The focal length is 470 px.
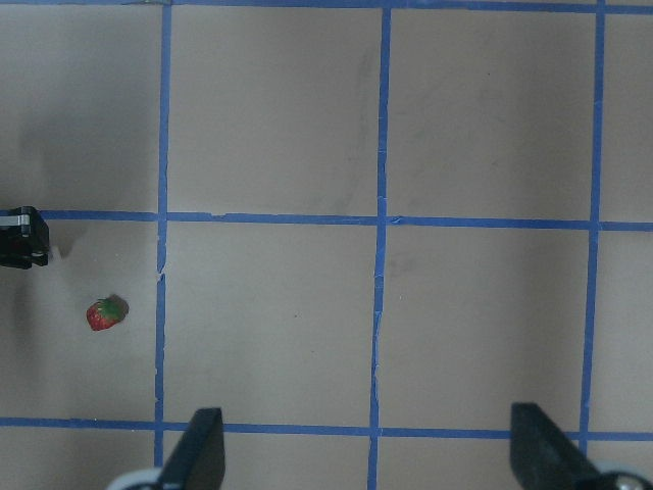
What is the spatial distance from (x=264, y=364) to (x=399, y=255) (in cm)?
19.5

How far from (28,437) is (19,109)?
37.2 cm

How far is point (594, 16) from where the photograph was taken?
1.706 feet

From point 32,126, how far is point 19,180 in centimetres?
6.2

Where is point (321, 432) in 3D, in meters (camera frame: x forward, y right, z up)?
(0.535, -0.007, -0.210)

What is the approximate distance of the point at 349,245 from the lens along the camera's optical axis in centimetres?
53.0

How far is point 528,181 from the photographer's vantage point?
52.7cm

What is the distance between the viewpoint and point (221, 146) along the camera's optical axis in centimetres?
52.7

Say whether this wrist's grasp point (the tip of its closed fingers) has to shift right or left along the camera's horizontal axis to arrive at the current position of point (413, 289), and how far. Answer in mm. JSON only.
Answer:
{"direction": "right", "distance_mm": 84}

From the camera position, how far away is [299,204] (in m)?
0.529

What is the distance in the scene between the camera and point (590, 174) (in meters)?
0.526

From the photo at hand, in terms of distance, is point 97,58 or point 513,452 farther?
point 97,58

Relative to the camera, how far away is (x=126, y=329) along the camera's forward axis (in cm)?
53.4

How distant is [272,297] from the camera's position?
532mm

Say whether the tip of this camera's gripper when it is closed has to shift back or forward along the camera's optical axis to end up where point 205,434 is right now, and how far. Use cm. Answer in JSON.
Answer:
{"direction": "back", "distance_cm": 3.3}

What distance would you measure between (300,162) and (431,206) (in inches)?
6.05

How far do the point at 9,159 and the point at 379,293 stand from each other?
0.442 m

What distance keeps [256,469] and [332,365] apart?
0.146 metres

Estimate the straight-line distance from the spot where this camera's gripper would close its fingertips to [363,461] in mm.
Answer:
420

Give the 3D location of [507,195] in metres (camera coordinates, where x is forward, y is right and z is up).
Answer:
(0.527, 0.201, 0.058)

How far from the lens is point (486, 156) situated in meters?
0.526

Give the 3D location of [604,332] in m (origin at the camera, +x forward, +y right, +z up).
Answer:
(0.530, 0.311, -0.096)

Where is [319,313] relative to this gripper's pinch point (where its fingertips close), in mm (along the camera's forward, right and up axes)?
(372, -21, -17)

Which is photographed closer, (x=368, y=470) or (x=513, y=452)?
(x=513, y=452)

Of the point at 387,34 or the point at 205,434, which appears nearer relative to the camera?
the point at 205,434
